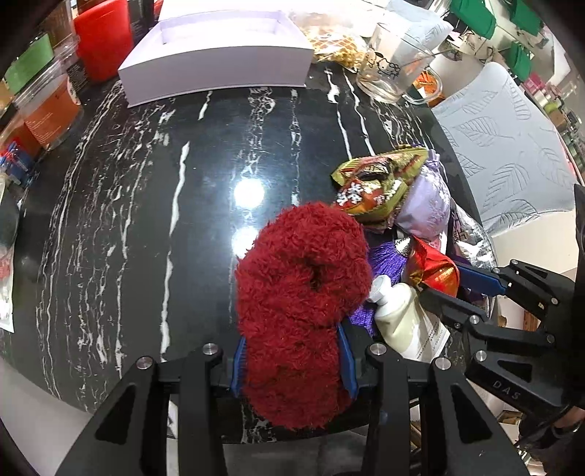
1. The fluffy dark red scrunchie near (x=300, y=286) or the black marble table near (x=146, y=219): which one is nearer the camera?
the fluffy dark red scrunchie
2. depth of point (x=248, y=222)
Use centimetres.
about 16.3cm
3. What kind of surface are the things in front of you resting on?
A glossy black, marble-patterned tabletop with white veins.
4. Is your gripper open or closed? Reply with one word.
Open
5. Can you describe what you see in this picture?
A fluffy dark red item sits between black gripper fingers on a black marble-patterned table, with shiny wrappers and a cream-coloured object to its right, another black robot arm reaching in from the right, and a pale lilac open box near the top.
